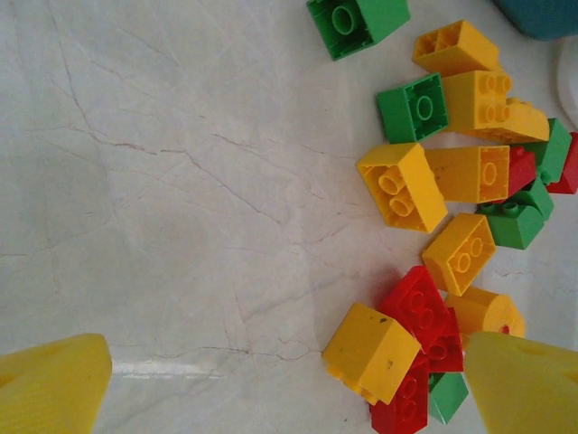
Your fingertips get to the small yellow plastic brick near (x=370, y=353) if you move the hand 0.04 m right, 0.07 m down and 0.07 m forward.
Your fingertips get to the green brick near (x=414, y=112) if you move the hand 0.07 m right, 0.04 m up and 0.13 m forward.
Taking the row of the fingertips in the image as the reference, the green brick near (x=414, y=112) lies above it.
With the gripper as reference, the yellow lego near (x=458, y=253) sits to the right.
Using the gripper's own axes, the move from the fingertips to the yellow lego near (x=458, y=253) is 0.11 m right, 0.05 m down and 0.13 m forward.
